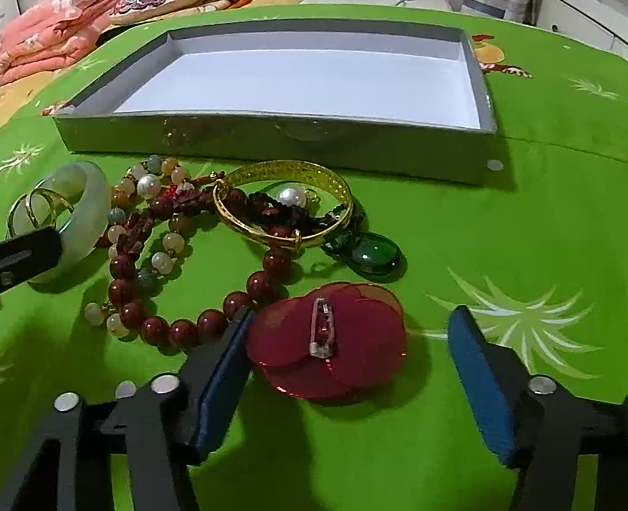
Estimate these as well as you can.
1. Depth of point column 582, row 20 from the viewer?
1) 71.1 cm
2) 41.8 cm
2)
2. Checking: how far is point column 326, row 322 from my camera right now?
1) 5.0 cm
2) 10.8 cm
2)
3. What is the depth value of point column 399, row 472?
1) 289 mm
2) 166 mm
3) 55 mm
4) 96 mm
4)
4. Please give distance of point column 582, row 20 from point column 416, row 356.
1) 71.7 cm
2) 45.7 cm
1)
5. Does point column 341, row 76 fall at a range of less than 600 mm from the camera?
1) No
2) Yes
2)
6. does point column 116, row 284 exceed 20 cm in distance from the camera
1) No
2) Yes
1)
